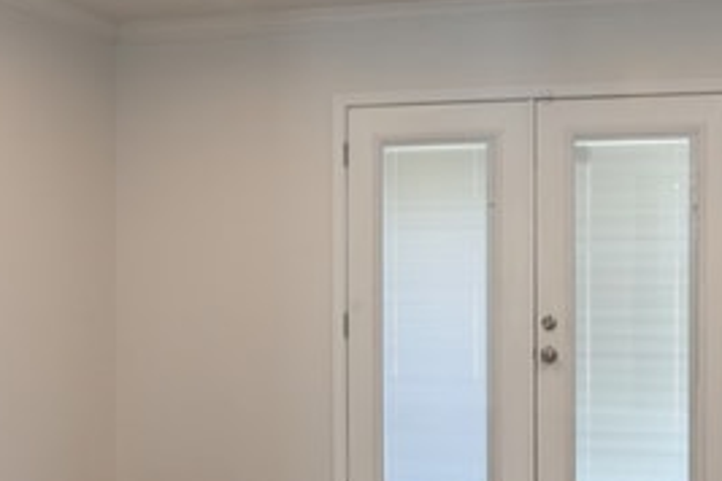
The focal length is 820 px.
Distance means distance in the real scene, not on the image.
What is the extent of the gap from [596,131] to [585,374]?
1.08 meters

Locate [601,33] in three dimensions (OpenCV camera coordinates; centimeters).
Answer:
(106, -91, 347)

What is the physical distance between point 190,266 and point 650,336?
88.6 inches

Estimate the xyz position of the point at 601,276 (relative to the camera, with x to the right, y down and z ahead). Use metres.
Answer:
(1.06, 0.16, 3.46)

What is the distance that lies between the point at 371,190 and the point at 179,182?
1.00m

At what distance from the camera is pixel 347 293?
3937 mm

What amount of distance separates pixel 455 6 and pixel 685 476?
2.32 meters

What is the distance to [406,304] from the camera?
385 cm

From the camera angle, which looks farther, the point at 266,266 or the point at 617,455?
the point at 266,266

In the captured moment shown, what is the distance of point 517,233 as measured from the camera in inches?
142

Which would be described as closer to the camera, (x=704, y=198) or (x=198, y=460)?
(x=704, y=198)

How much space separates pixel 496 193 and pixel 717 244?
1007 mm

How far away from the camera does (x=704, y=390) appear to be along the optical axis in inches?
128

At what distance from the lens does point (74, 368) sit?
13.9 feet

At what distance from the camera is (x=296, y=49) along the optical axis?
408cm

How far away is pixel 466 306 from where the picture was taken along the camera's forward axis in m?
3.73

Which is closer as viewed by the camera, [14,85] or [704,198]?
[704,198]

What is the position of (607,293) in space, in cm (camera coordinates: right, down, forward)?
(108, 23, 345)

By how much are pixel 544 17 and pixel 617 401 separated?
5.68 ft

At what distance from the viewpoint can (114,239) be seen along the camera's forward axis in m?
4.45

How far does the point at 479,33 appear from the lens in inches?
146
